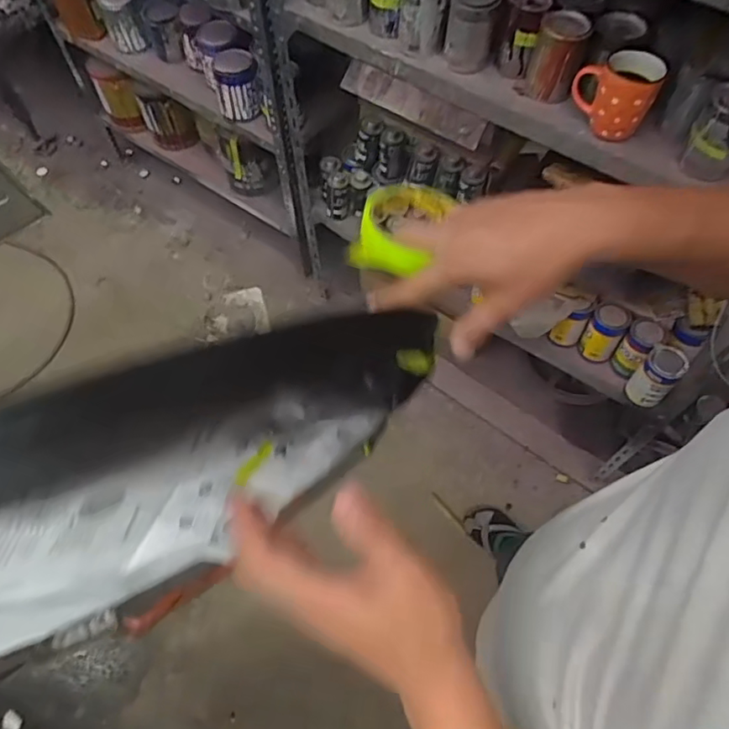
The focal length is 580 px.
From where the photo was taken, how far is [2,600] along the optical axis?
1.910 feet

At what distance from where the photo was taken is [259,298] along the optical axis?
183.8cm

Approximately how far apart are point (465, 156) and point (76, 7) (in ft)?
3.592

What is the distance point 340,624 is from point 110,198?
206.7 cm

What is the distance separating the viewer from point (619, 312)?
1.160 meters

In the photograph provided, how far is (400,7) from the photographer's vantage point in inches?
35.99

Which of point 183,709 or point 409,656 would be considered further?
point 183,709

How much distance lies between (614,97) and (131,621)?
1.098 m

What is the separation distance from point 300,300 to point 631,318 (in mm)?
1033

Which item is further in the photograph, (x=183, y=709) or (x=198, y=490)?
(x=183, y=709)

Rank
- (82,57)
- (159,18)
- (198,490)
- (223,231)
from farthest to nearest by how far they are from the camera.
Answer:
(223,231) → (82,57) → (159,18) → (198,490)

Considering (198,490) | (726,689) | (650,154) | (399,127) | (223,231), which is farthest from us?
(223,231)

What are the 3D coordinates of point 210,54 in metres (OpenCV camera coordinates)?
(-0.373, -0.751, 1.395)

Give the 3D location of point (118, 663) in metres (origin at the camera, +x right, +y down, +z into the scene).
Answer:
(-0.576, 0.700, 1.348)

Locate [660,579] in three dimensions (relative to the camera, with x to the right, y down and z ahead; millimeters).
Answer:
(150, 109, 292)

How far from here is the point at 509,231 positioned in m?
0.402

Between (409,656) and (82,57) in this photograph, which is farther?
(82,57)

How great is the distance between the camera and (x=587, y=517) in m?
0.403

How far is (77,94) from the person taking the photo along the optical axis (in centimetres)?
198.8

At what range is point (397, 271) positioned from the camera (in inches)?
18.27

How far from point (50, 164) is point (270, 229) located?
87.5 cm

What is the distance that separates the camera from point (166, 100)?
1.603m

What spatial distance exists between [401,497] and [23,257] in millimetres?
1425
